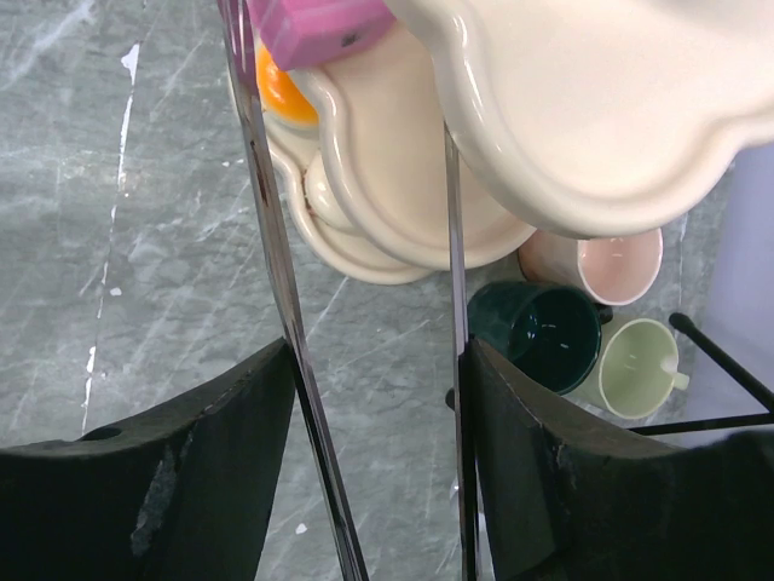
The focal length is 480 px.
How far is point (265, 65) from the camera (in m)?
0.33
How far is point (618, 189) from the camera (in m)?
0.16
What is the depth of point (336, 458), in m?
0.41
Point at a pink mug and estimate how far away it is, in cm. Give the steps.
Location: (617, 266)
Edge pixels: (521, 268), (659, 267)
Span in the image = √((659 - 521)² + (268 - 267)²) = 138 px
Actual span ≈ 11.3 cm
Depth = focal length × actual span / span in the image = 480 × 11.3 / 138 = 39.3 cm
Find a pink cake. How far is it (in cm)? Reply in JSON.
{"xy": [321, 32], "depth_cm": 20.9}
